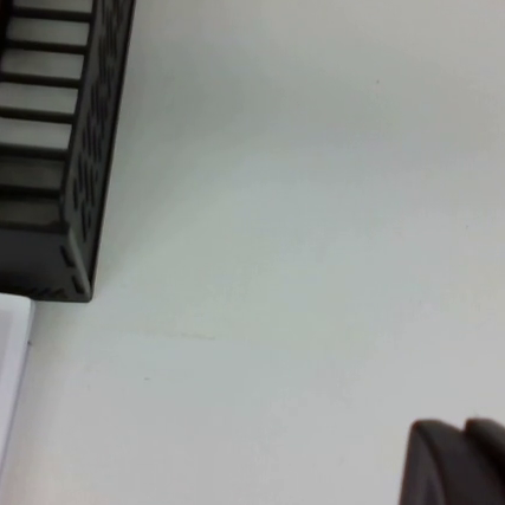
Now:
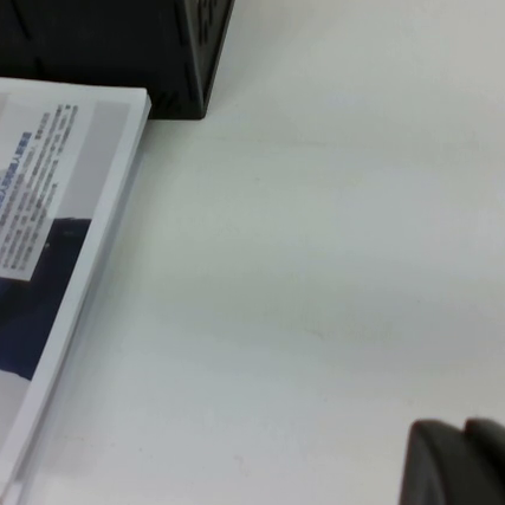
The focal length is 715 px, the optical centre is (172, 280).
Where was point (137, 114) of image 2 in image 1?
[21, 326]
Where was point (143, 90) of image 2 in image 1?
[26, 298]
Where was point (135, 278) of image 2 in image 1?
out of view
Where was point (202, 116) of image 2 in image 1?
[88, 300]
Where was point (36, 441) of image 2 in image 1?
out of view
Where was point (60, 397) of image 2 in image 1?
out of view
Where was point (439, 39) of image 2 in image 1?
[318, 209]
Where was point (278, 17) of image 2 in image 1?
[160, 174]
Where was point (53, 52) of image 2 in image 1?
out of view
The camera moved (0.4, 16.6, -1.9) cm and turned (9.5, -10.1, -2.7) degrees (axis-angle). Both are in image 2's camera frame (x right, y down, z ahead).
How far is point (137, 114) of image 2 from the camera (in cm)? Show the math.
Same point in image 1: (21, 326)
Lens distortion: small
Corrected for the turn = (21, 326) rotated by (-9.5, 10.1, 2.7) degrees = (143, 441)
Disparity in y = 441 - 114 = 327 px
Pixels from centre = 441 - 280 = 161 px
Depth = (focal length * move down - pixels from centre * move ahead) / disparity = (715 * 16.6 - 161 * (-1.9)) / 327 = (11869 - (-305.9)) / 327 = 12174.9 / 327 = 37.2 cm
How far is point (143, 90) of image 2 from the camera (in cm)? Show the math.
Same point in image 1: (26, 298)
Lens distortion: small
Corrected for the turn = (26, 298) rotated by (-9.5, 10.1, 2.7) degrees = (149, 413)
Disparity in y = 413 - 90 = 323 px
Pixels from centre = 413 - 280 = 133 px
Depth = (focal length * move down - pixels from centre * move ahead) / disparity = (715 * 16.6 - 133 * (-1.9)) / 323 = (11869 - (-252.7)) / 323 = 12121.7 / 323 = 37.5 cm
